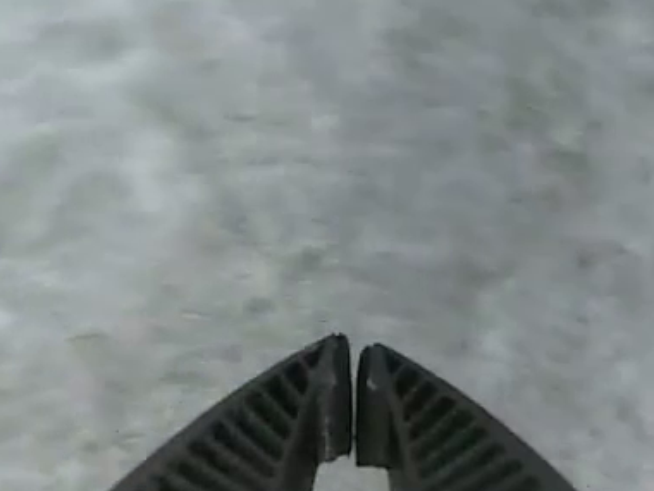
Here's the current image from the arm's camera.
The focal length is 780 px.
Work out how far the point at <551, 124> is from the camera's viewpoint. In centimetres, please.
16.7 centimetres
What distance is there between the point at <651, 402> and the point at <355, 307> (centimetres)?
6.9 centimetres
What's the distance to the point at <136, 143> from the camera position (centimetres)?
17.1 centimetres
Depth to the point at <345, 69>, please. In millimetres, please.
169 millimetres
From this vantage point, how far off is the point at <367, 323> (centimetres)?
17.2 centimetres
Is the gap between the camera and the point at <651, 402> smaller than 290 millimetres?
yes
